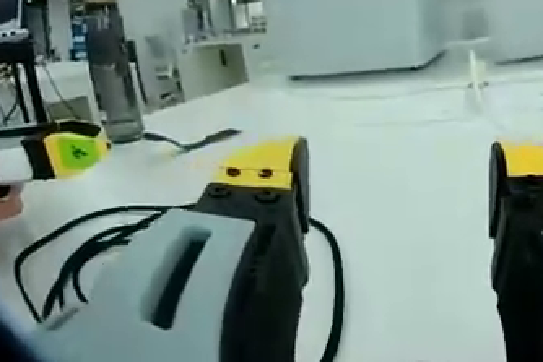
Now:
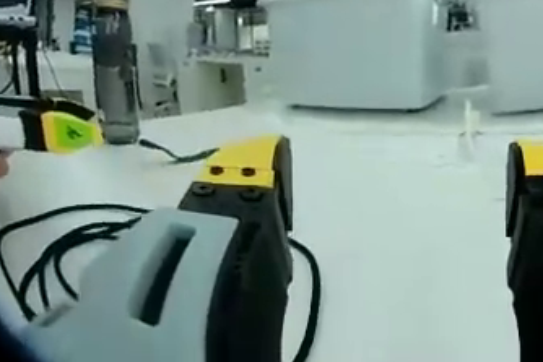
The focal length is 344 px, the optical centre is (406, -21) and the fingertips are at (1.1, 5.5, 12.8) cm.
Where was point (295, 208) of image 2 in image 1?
[310, 201]
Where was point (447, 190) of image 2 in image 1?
[460, 146]
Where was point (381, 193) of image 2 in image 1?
[393, 157]
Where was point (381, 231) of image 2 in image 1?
[398, 198]
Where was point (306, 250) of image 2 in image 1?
[325, 229]
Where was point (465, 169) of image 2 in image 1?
[474, 123]
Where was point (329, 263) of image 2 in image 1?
[349, 241]
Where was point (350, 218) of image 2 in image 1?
[365, 188]
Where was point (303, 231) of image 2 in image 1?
[319, 208]
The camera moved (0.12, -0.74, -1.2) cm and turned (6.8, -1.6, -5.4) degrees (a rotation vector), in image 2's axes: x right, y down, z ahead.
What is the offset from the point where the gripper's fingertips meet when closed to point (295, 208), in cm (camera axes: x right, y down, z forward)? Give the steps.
Same point in image 1: (310, 201)
Lens distortion: too large to triangulate
Depth ~ 24.8 cm
Right of the camera ~ -10.1 cm
Down from the camera ~ 20.8 cm
From the fingertips = (right, down, depth) - fingertips = (-10.1, 20.8, 24.8) - (1.1, 5.5, 12.8) = (-11.2, 15.3, 12.0) cm
Is that point where the fingertips would close? no
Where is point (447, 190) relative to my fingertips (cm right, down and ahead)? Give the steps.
Same point in image 1: (460, 146)
Lens distortion: too large to triangulate
Depth ~ 28.8 cm
Right of the camera ~ 4.0 cm
Down from the camera ~ 20.7 cm
From the fingertips = (right, down, depth) - fingertips = (4.0, 20.7, 28.8) - (1.1, 5.5, 12.8) = (2.9, 15.2, 16.0) cm
Is that point where the fingertips would close? no
